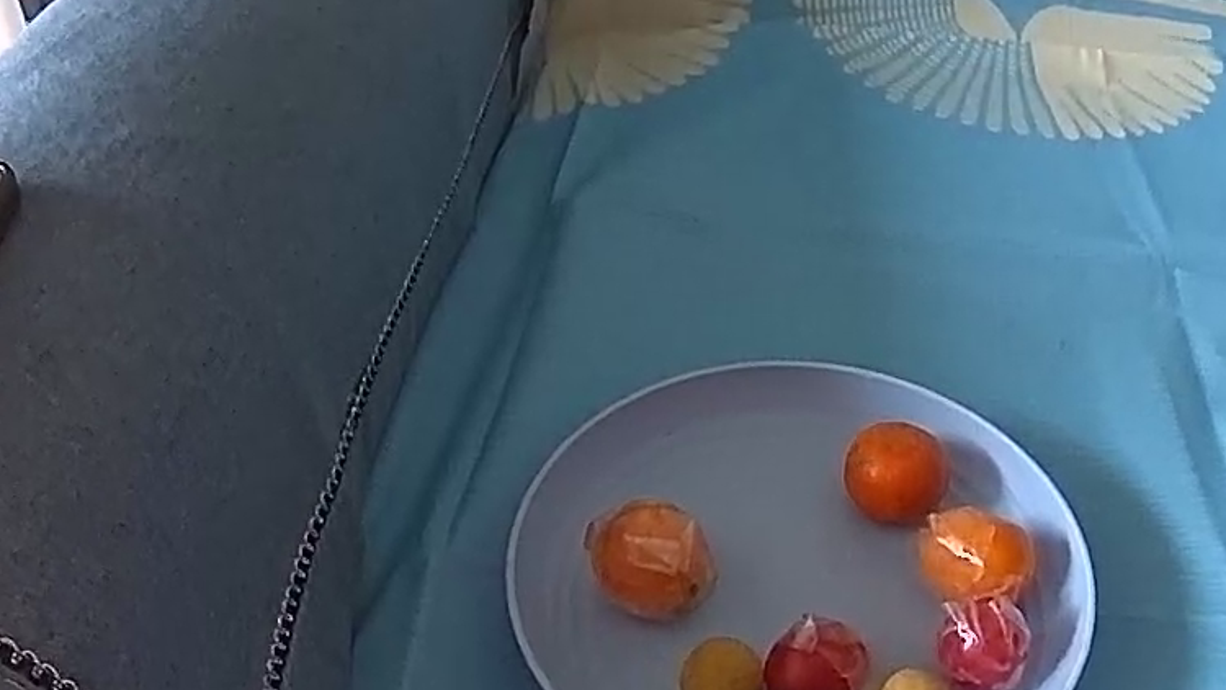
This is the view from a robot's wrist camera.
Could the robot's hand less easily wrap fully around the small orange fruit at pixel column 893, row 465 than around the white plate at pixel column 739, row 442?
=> No
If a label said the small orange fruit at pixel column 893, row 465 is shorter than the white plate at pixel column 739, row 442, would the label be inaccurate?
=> No
